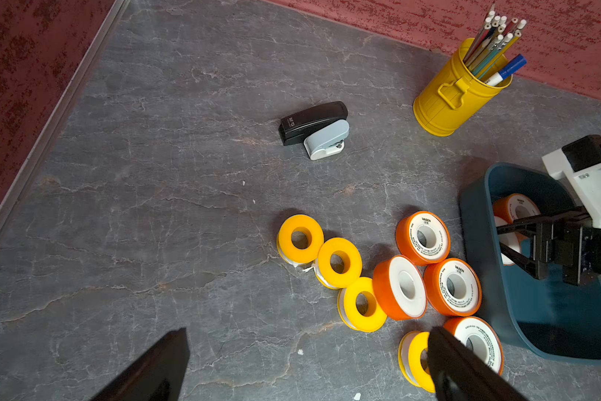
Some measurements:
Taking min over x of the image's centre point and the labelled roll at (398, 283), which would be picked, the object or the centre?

the centre

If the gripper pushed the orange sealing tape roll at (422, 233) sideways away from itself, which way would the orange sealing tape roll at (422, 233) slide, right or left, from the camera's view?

right

